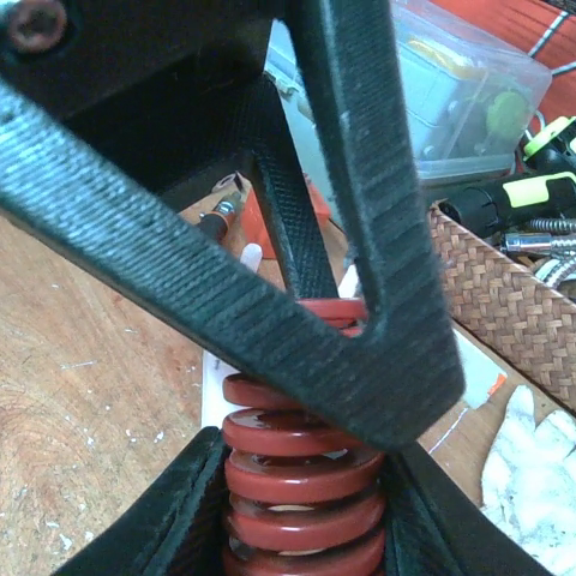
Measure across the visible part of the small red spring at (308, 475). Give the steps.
Physical span ≈ 2.5 cm
Opposite edges: (226, 475), (377, 475)
Span in pixels = 377 − 226 = 151 px
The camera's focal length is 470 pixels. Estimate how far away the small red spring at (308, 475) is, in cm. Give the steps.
Depth = focal length × physical span ÷ span in pixels = 470 × 2.5 ÷ 151 = 7.8 cm
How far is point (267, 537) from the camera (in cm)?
7.1
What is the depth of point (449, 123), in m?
0.419
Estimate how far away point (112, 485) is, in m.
0.249
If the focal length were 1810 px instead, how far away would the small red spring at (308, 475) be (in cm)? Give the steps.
Depth = focal length × physical span ÷ span in pixels = 1810 × 2.5 ÷ 151 = 30.0 cm
